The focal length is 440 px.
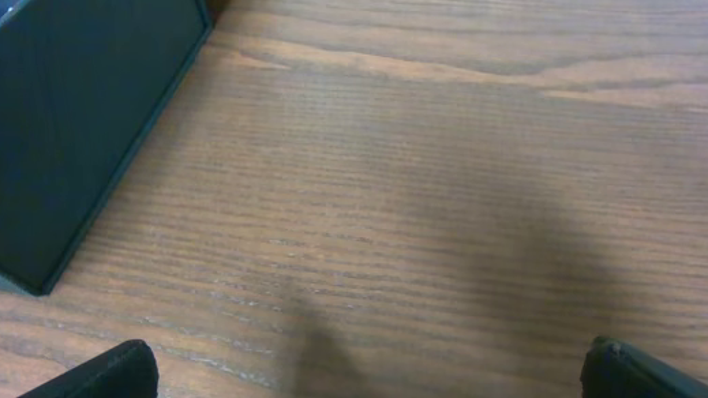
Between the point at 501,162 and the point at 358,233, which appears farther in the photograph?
the point at 501,162

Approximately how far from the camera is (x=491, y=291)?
0.560ft

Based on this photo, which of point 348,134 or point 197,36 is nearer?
point 348,134

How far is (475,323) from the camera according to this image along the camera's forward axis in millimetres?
163

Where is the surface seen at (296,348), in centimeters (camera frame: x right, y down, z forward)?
(-2.1, 5.4, 15.9)

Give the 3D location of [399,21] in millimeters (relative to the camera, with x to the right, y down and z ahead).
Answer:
(28, -109, 274)

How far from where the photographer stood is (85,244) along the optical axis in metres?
0.186

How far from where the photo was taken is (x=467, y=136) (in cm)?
21.7

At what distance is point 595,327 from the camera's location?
161 millimetres

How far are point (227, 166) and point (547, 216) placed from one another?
0.146 m

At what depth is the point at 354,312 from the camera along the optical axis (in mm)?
167

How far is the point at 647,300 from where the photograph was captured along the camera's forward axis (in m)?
0.167

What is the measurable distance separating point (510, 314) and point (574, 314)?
25 millimetres

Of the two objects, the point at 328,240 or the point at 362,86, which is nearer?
the point at 328,240

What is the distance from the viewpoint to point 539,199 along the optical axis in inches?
7.67

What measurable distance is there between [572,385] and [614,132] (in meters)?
0.131

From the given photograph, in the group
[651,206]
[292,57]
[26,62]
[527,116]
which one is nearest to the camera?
[26,62]

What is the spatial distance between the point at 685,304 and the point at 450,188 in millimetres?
102

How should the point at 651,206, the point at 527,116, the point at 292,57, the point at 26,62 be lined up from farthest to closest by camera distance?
the point at 292,57, the point at 527,116, the point at 651,206, the point at 26,62

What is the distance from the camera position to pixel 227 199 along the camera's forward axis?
0.649 feet

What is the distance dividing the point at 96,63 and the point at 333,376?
15.7 cm

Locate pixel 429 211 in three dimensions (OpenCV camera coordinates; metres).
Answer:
(0.033, 0.006, 0.193)

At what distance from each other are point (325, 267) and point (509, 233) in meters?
0.079
